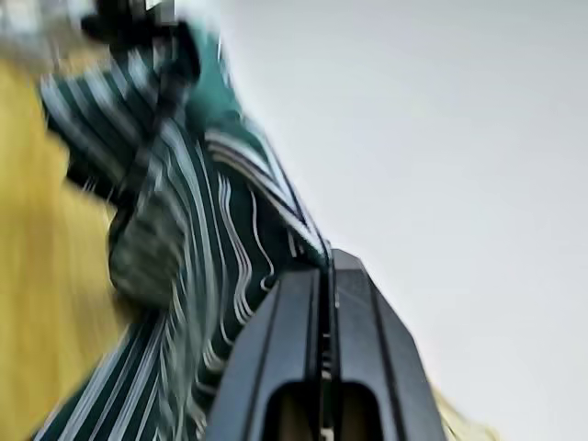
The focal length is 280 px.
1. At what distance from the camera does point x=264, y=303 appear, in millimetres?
72 mm
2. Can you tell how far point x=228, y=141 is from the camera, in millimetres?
120 mm
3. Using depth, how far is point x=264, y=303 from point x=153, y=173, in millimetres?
168 mm
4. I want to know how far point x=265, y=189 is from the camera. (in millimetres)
101 mm
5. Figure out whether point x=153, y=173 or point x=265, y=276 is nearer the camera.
Point x=265, y=276
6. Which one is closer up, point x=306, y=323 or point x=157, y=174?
Point x=306, y=323
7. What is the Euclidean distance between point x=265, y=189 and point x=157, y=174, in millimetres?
128 mm
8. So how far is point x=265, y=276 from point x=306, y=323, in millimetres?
39 mm
